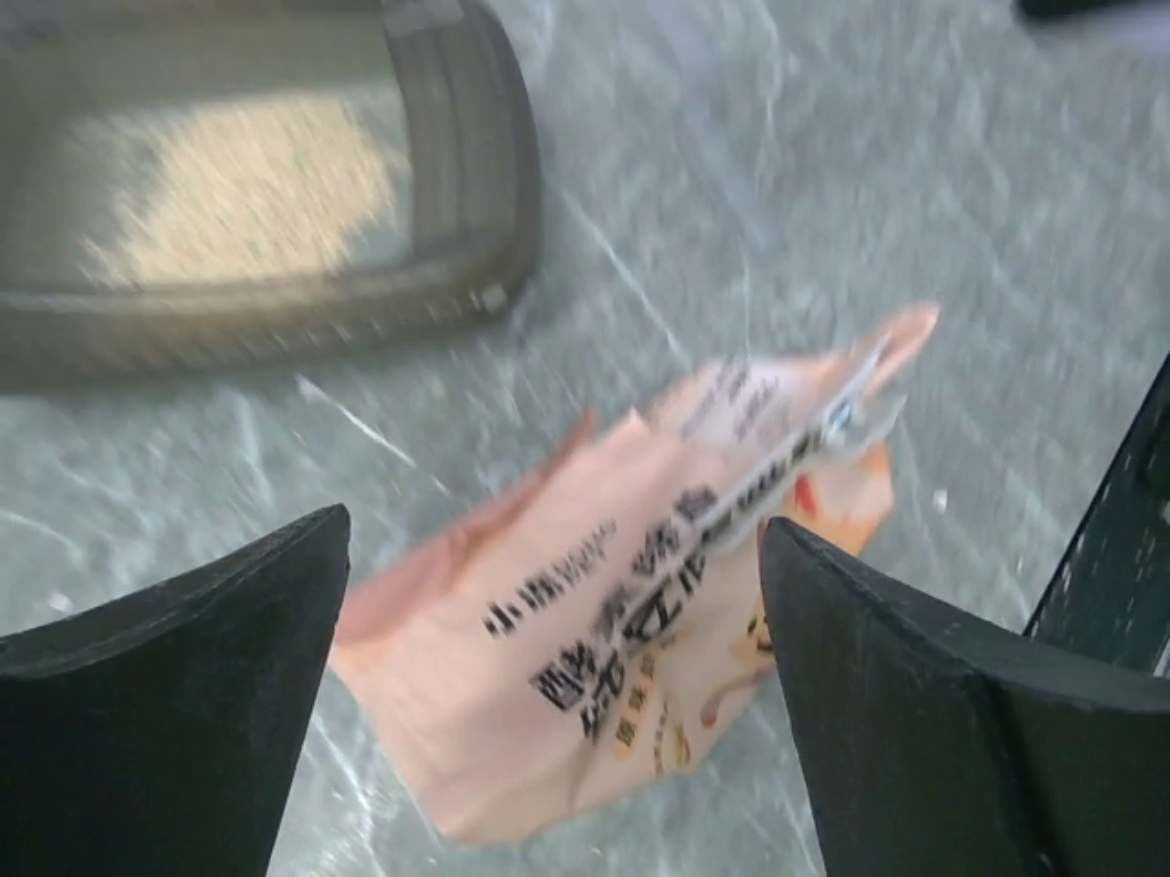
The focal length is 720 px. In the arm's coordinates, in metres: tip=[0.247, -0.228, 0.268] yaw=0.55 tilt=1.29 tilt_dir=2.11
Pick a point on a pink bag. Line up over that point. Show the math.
Pink bag: at (567, 647)
Spot straight below the gripper: (562, 615)
Error right in the image ≈ 0.002 m
Error up in the image ≈ -0.012 m
Image right, in the arm's axes = (cos(yaw), sin(yaw)) = (cos(0.55), sin(0.55)) = (0.853, 0.523)
Image up, in the arm's axes = (-sin(yaw), cos(yaw)) = (-0.523, 0.853)
Move = error right * image right + error up * image up = 0.002 * (0.853, 0.523) + (-0.012) * (-0.523, 0.853) = (0.008, -0.009) m
New position = tip + move = (0.247, -0.228) + (0.008, -0.009) = (0.255, -0.237) m
Length of the move = sqrt(0.008^2 + (-0.009)^2) = 0.012 m
Lined up before the move (within 0.02 m)? 0.012 < 0.02, so yes
